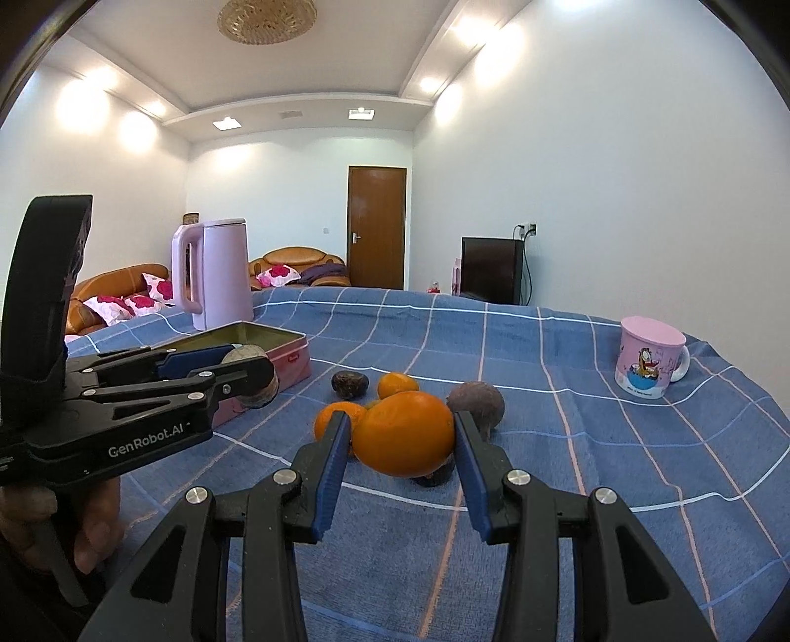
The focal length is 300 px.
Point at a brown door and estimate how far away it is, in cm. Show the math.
Position in the image: (376, 227)
Opposite edges: (346, 226), (405, 228)
Apparent size = sqrt((405 - 346)^2 + (228 - 226)^2) = 59 px
True size: about 87.6 cm
Distance = focal length * true size / apparent size = 300 * 87.6 / 59 = 445.4 cm
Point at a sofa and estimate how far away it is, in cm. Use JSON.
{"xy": [296, 262], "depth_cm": 377.9}
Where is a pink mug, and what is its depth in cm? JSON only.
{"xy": [649, 357], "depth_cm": 27.5}
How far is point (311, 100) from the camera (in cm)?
273.3
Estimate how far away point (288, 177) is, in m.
3.77
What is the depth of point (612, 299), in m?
1.06
